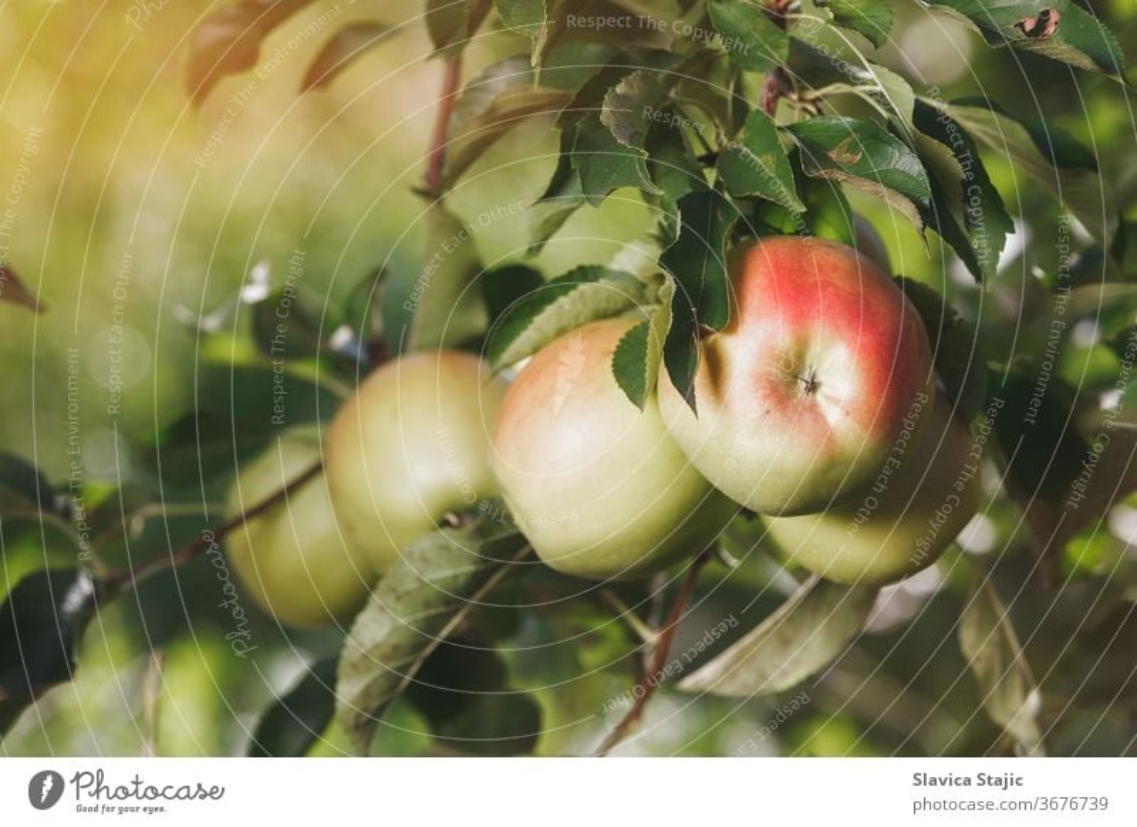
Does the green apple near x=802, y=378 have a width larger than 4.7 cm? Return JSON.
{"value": true}
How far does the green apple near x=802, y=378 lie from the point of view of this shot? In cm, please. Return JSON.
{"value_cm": 46.6}
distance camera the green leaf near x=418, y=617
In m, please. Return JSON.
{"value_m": 0.531}
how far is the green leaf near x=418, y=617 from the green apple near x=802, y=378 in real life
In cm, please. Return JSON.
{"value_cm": 14.2}
